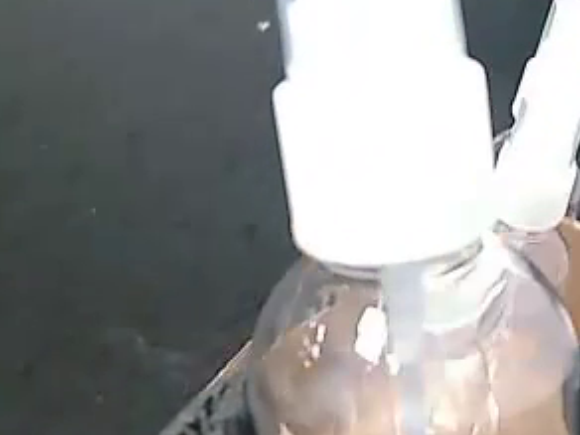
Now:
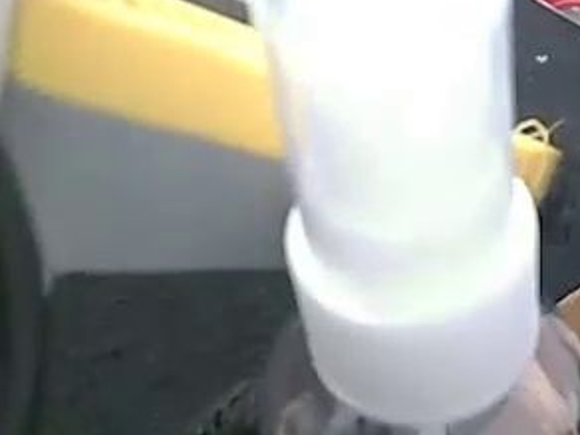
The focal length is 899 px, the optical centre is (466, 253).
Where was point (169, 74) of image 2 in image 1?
out of view
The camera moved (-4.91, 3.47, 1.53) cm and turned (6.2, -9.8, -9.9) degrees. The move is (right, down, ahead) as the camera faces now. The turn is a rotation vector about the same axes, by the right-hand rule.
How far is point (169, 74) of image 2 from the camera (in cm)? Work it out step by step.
In image 1: out of view, so can't triangulate
Depth ≈ 13.4 cm
